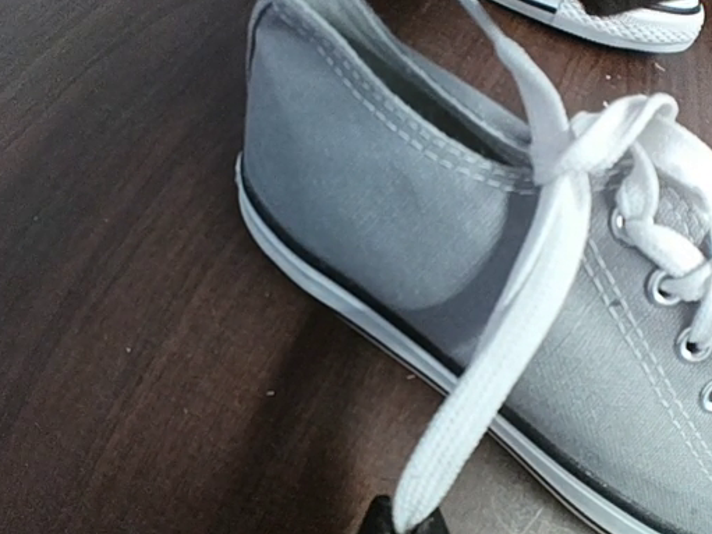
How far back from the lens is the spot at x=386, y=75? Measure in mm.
97 mm
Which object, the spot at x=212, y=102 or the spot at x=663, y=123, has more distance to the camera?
The spot at x=212, y=102
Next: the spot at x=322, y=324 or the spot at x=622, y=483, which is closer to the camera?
The spot at x=622, y=483
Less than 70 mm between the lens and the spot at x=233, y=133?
No
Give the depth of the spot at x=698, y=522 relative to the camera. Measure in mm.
89 mm
